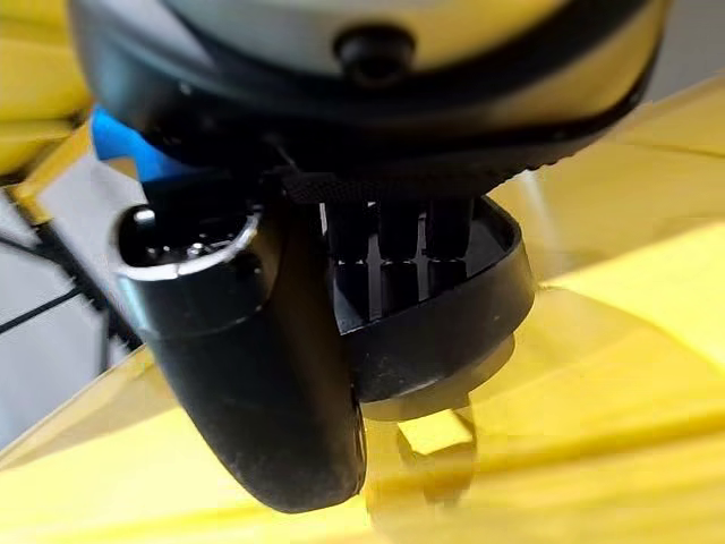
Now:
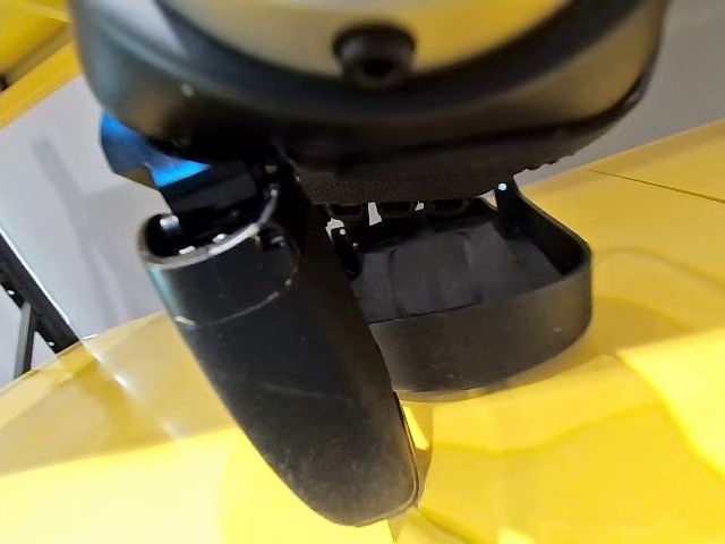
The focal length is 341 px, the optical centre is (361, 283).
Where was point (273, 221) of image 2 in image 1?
on the gripper
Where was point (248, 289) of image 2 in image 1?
on the gripper
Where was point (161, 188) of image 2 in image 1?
on the gripper
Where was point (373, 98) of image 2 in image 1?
on the gripper
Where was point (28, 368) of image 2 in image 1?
[109, 368]
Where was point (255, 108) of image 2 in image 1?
on the gripper
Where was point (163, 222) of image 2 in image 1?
on the gripper
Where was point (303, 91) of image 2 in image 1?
on the gripper
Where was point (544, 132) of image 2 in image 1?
on the gripper
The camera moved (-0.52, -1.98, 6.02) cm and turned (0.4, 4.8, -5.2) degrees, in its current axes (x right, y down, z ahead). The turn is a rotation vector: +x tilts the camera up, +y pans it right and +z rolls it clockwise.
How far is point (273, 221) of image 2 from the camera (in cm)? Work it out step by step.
Match in image 1: it moves with the camera, so can't triangulate
Depth by eye ≈ 4.7 cm
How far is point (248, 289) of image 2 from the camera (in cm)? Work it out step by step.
Match in image 1: it moves with the camera, so can't triangulate
Depth by eye ≈ 4.8 cm
